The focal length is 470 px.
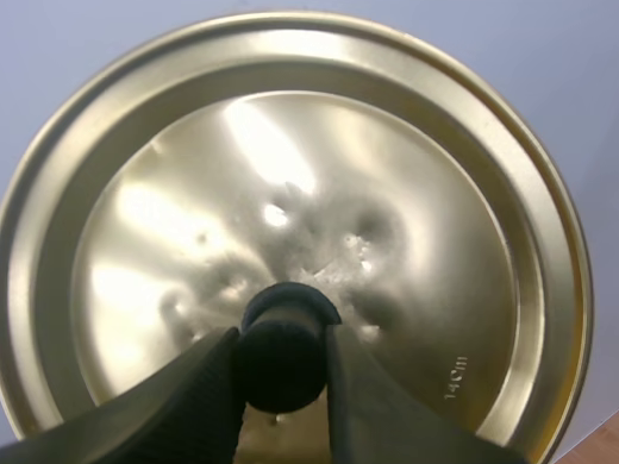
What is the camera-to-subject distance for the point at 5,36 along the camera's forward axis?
0.236m

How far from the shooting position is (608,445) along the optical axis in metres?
0.456

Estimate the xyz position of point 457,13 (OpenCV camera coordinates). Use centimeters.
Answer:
(8.8, -12.9, 27.1)

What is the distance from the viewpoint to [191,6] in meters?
0.246

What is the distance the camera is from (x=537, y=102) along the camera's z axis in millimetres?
303

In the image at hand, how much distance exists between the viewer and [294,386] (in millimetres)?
115

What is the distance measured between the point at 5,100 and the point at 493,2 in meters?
0.275

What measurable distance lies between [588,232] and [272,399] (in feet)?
1.124

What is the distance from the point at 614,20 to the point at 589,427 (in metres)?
0.408

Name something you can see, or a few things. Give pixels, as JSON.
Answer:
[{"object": "round gold metal lid", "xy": [429, 201]}]

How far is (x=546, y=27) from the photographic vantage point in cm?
28.6

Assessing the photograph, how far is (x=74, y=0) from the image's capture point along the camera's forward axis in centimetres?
23.6

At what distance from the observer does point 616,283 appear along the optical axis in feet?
1.294

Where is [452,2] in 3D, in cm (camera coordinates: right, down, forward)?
(8.4, -13.4, 26.8)

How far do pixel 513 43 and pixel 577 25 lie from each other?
1.91 inches
